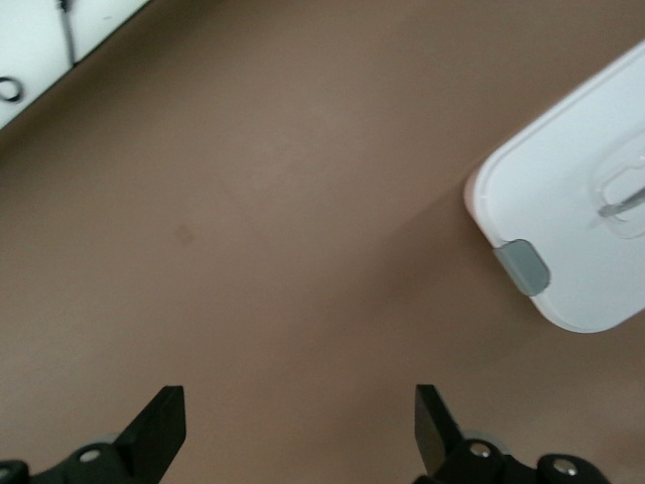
Prompt: Find the depth of the box located at (x=575, y=222). (Unit: millimetres) No need to be exact.
Response: 408 mm

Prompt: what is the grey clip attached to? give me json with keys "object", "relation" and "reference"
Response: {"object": "grey clip", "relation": "on", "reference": "edge of the white lid"}

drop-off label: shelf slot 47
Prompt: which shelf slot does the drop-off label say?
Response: slot 47

Prompt: How far is the spot at pixel (x=63, y=80) from where the picture was taken? (Unit: millimetres) No need to be exact.
Response: 550 mm

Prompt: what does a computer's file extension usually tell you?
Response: the type of file

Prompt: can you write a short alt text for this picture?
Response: A robot gripper's black fingers reach over a brown surface with a white-lidded container off to the right.

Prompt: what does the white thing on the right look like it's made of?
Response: It looks like it's made of plastic.

